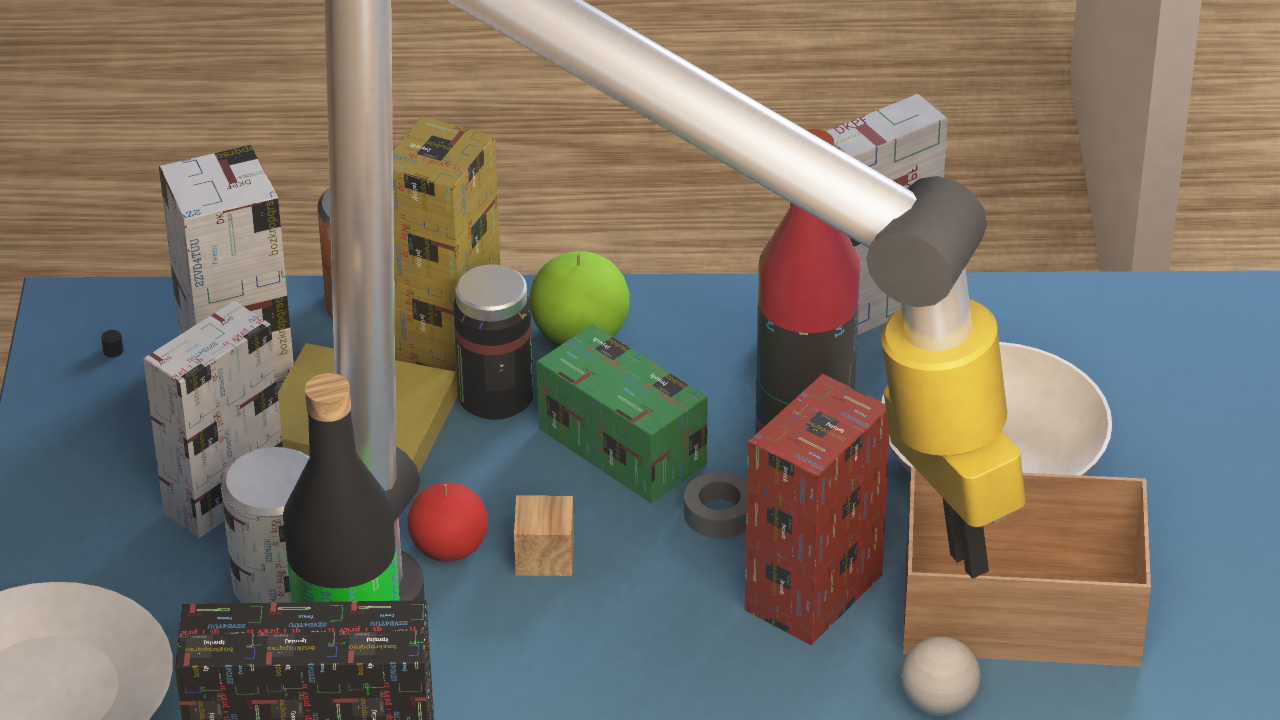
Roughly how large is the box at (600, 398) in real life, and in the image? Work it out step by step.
Physical span ≈ 15.1 cm
Edges: (540, 359), (703, 465)
Span in the image = √((703 − 540)² + (465 − 359)²) = 194 px
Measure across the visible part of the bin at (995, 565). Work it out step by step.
Physical span ≈ 18.9 cm
Edges: (906, 561), (1149, 572)
Span in the image = √((1149 − 906)² + (572 − 561)²) = 243 px
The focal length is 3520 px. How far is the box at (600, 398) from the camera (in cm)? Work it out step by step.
Depth = focal length × physical span / span in the image = 3520 × 15.1 / 194 = 274.0 cm
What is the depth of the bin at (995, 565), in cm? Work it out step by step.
Depth = focal length × physical span / span in the image = 3520 × 18.9 / 243 = 273.8 cm
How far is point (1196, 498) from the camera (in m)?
2.71
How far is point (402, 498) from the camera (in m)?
2.54
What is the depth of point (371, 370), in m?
2.44
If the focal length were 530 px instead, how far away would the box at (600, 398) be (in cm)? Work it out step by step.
Depth = focal length × physical span / span in the image = 530 × 15.1 / 194 = 41.3 cm
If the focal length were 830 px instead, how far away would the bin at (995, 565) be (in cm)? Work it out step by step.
Depth = focal length × physical span / span in the image = 830 × 18.9 / 243 = 64.6 cm
